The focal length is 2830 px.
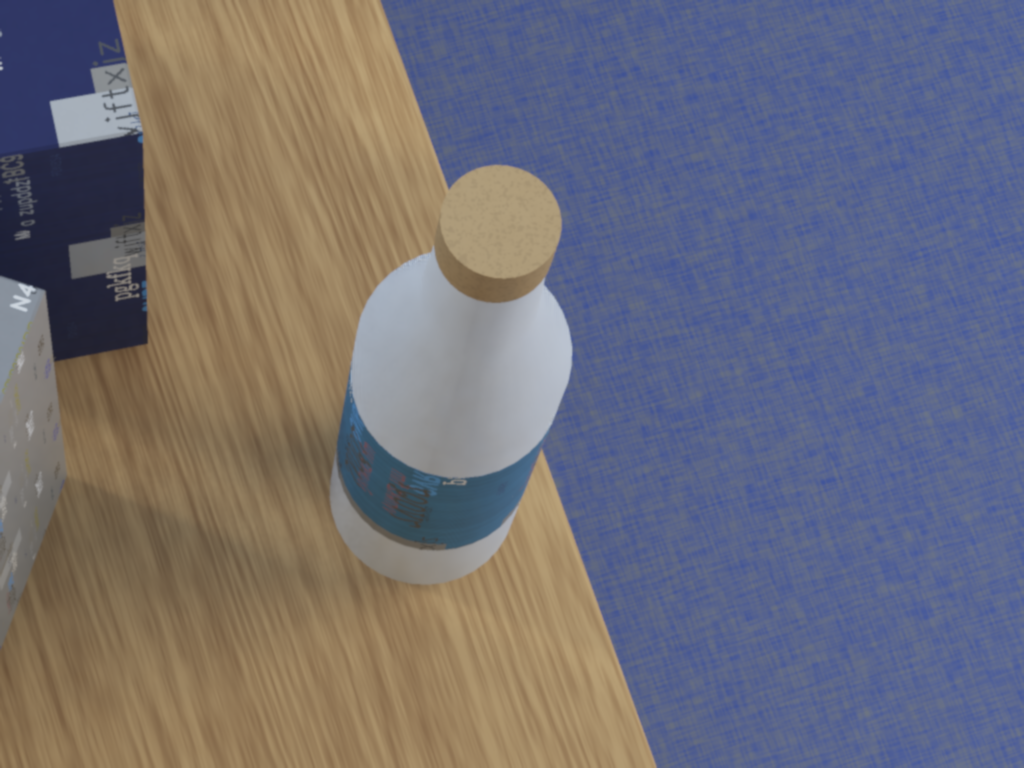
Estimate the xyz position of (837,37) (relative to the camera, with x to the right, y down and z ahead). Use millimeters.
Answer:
(207, -220, 1800)

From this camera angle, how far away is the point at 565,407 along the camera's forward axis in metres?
1.70

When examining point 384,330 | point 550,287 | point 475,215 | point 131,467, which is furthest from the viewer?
point 550,287

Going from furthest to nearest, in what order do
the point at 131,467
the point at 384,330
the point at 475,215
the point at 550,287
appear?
the point at 550,287
the point at 131,467
the point at 384,330
the point at 475,215

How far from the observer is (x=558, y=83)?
1767 millimetres

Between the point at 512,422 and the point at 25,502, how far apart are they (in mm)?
158

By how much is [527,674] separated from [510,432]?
0.15m

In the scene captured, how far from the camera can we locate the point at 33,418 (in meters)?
0.79

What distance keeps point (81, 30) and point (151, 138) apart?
175 millimetres

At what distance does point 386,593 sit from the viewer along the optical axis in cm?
89.8

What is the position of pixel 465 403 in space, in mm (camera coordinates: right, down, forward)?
(-12, 5, 754)

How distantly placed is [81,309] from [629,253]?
2.915 feet

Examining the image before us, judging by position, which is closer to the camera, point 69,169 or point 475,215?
point 475,215

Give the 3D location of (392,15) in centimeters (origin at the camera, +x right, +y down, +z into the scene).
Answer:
(-7.5, -23.0, 176.9)

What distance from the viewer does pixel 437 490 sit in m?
0.80

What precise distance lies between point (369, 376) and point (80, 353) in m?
0.17

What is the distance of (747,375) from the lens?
171.7 centimetres

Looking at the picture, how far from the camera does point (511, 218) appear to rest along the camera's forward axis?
69.4 cm

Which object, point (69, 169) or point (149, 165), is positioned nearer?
point (69, 169)

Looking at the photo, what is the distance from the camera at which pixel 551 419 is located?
791 mm

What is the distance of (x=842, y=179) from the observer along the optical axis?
1.77 m

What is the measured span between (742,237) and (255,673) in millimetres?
908

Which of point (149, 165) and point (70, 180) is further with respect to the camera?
point (149, 165)
